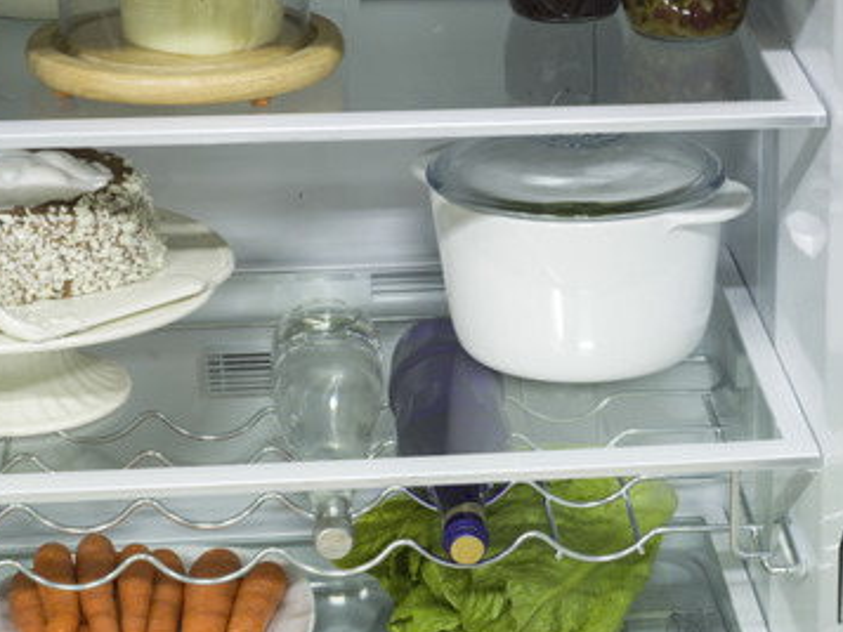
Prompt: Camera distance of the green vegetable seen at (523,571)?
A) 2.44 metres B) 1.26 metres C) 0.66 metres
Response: A)

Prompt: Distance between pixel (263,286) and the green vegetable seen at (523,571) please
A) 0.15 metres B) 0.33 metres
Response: B)

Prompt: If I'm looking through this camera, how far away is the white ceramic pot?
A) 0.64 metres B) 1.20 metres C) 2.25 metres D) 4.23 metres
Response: C)

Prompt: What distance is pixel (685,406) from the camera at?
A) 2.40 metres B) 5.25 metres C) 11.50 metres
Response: A)

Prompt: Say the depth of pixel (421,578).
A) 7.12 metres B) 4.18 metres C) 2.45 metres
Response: C)

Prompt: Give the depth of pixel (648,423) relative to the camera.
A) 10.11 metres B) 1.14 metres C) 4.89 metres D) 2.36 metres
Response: D)

